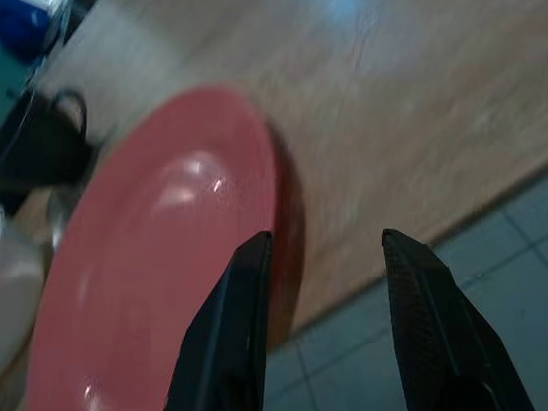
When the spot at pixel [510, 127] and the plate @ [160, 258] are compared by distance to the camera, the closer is the spot at pixel [510, 127].
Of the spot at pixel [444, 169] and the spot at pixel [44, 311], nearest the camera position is the spot at pixel [444, 169].
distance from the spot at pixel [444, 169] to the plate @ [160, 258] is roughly 16.4 cm
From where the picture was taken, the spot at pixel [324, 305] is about 14.4 cm away.
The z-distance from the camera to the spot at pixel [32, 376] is 25.9 cm.
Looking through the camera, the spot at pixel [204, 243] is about 21.3 cm away.
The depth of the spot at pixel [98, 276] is 27.6 cm.
